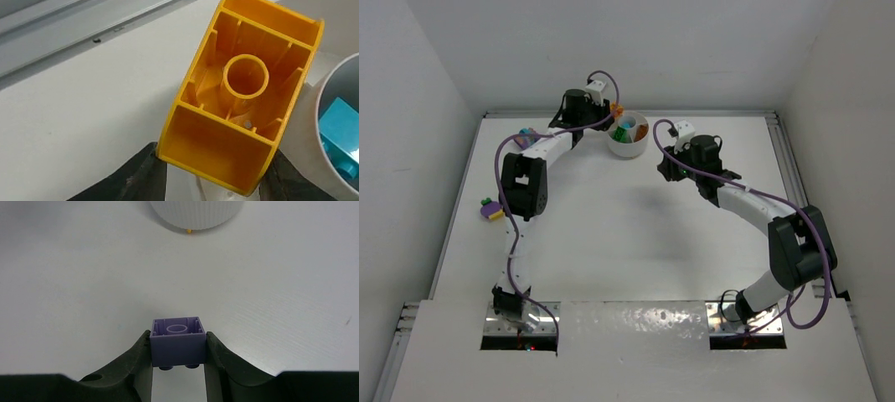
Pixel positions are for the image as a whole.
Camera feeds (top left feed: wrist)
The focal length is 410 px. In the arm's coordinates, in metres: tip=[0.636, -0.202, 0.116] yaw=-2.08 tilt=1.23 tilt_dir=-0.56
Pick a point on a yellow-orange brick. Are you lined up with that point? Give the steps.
Yellow-orange brick: pixel (240, 98)
Spot straight below the gripper: (211, 153)
Offset right in the image ≈ 0.007 m
Offset up in the image ≈ 0.011 m
Image right, in the arm's axes = (cos(yaw), sin(yaw)) = (cos(-2.08), sin(-2.08)) = (-0.487, -0.873)
Image up, in the arm's axes = (-sin(yaw), cos(yaw)) = (0.873, -0.487)
Move = offset right × image right + offset up × image up = 0.007 × (-0.487, -0.873) + 0.011 × (0.873, -0.487) = (0.006, -0.011) m
Goal = tip + move = (0.636, -0.202) + (0.006, -0.011) = (0.642, -0.213) m
Length of the move = √(0.006² + (-0.011)²) = 0.013 m
Lined up (within 0.02 m)? 0.013 < 0.02, so yes
